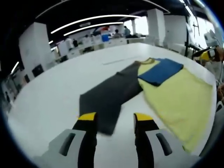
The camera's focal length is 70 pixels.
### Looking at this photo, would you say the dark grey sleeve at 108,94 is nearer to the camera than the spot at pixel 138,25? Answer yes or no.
Yes.

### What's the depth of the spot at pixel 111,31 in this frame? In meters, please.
It's 5.219 m away.

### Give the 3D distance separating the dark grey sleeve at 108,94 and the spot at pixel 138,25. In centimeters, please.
Estimated: 603.2 cm.

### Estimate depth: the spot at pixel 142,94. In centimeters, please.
Depth: 20.3 cm.

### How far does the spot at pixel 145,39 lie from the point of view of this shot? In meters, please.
Around 2.112 m.

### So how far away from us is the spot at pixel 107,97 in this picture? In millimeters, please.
Looks like 220 mm.

